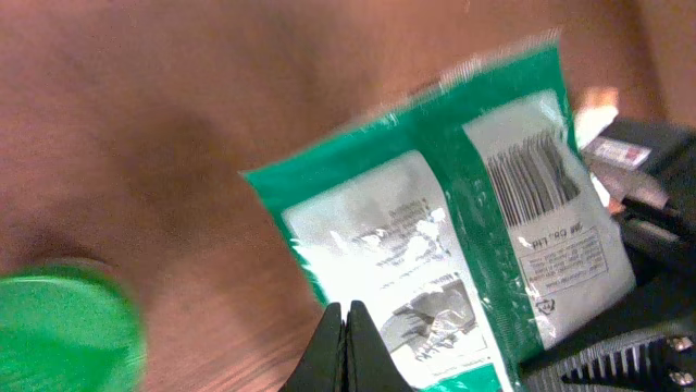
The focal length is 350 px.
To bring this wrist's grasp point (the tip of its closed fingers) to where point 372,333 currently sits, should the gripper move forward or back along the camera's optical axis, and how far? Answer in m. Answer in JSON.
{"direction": "back", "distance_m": 0.019}

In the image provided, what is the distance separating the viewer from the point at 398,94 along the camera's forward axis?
312 mm

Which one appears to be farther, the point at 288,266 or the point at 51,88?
the point at 288,266

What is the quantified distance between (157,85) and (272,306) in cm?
15.7

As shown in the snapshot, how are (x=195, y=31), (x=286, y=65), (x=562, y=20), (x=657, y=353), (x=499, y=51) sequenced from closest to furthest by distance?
(x=657, y=353) < (x=195, y=31) < (x=286, y=65) < (x=499, y=51) < (x=562, y=20)

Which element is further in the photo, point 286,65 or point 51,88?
point 286,65

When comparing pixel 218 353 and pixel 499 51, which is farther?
pixel 499 51

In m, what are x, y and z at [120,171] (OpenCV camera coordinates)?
(-0.130, -0.014, 0.199)

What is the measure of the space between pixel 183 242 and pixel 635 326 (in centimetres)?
23.0

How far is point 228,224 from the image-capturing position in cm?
22.7

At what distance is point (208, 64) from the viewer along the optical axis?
23.0 centimetres

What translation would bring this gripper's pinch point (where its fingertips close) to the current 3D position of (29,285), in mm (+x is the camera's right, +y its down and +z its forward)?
(-101, -5, 16)

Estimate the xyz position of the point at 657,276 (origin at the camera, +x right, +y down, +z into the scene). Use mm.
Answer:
(136, 35, 154)

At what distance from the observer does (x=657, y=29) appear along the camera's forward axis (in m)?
0.623

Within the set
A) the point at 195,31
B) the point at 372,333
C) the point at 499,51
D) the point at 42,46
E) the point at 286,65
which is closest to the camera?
the point at 372,333

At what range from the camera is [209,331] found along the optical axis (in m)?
0.215

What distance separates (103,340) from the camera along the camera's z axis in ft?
0.395

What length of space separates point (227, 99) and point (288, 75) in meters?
0.050

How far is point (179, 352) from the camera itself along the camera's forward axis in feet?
0.676

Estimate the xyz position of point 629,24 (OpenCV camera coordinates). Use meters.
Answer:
(0.475, -0.292, 0.593)

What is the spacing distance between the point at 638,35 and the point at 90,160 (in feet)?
2.672

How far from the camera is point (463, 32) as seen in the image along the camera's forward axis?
0.367 m

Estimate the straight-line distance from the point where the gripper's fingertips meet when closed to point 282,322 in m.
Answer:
0.159

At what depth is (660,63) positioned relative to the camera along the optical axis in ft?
2.085

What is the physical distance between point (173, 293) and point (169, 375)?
0.046 metres

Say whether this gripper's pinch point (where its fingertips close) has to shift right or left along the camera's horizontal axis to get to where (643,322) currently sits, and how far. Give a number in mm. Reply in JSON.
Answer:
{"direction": "right", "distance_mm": 121}
